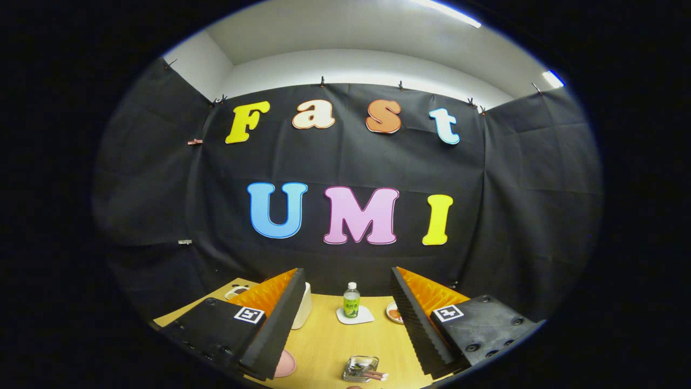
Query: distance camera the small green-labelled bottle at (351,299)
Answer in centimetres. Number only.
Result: 55.6
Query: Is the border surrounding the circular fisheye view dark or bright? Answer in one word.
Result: Dark
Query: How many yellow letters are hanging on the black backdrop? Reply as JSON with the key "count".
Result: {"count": 2}
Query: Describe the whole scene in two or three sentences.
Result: A fisheye view looks past two black and orange gripper fingers toward a light wooden table holding a green-labelled bottle and a few other small items. Behind the table hangs a black cloth backdrop with large colourful letters spelling "Fast UMI". A pale ceiling with lights can be seen above the cloth.
